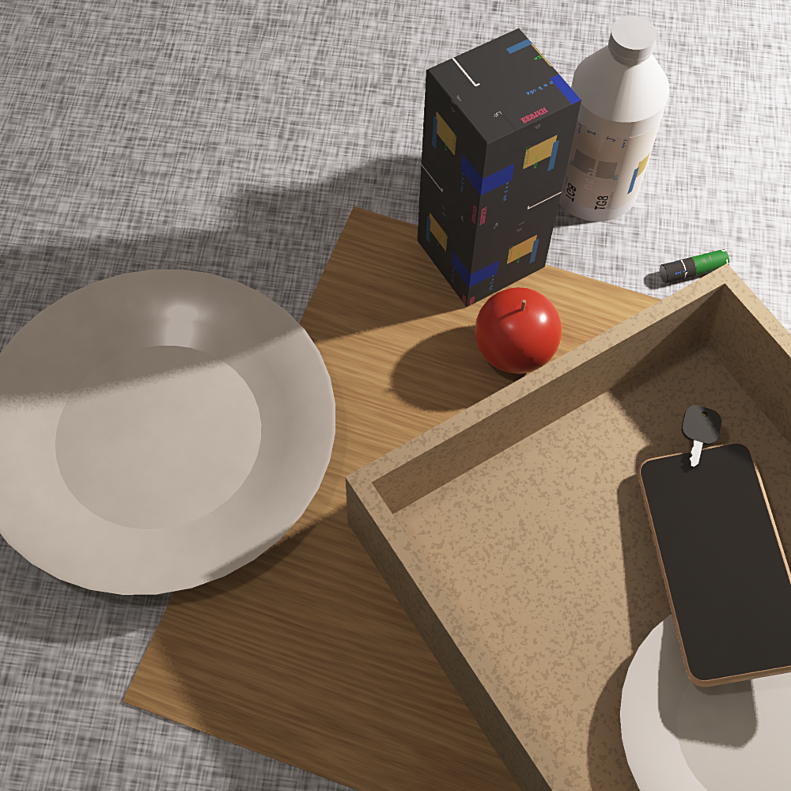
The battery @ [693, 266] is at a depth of 0.894 m.
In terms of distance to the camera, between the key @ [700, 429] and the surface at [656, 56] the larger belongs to the surface at [656, 56].
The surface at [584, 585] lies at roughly 0.787 m from the camera.
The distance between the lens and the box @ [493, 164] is 0.748 m.
